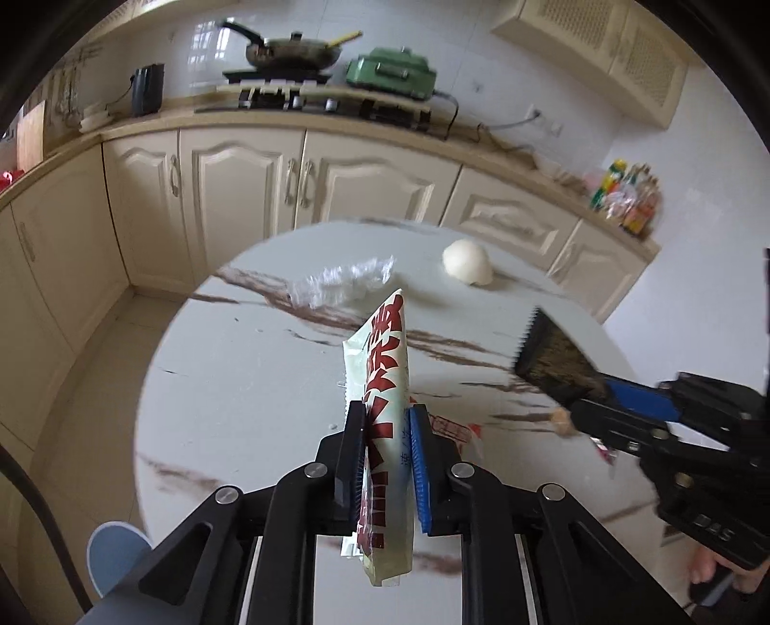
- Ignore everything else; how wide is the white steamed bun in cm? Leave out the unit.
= 6
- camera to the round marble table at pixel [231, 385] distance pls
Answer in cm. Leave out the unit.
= 19
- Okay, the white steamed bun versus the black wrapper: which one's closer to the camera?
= black wrapper
